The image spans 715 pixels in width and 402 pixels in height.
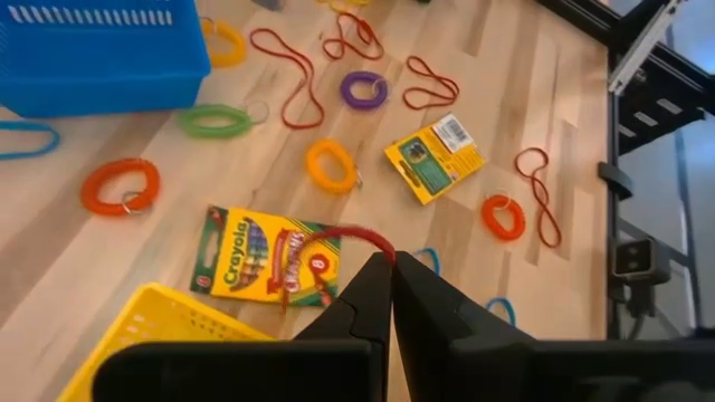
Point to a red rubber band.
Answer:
[353,231]

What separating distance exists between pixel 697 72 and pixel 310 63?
0.720 m

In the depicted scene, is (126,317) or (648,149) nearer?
(126,317)

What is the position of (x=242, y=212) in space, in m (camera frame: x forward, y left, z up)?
(0.299, 0.097, -0.007)

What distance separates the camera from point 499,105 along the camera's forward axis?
1.550 ft

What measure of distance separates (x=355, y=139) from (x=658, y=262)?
1.153 ft

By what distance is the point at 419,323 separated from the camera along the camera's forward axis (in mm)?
74

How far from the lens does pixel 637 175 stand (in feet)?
6.305

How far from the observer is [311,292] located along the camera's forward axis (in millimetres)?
294

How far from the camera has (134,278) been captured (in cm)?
26.4

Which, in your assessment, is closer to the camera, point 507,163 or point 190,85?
point 190,85

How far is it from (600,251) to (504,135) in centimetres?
18.3

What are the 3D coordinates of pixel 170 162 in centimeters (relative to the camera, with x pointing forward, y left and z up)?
(30.3, 16.0, 3.5)

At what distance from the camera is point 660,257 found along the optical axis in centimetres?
39.2

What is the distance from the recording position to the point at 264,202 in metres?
0.318

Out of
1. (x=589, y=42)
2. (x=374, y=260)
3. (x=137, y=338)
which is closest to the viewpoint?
(x=374, y=260)

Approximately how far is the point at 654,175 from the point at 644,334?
2.076 metres

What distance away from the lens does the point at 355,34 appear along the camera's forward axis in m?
0.432
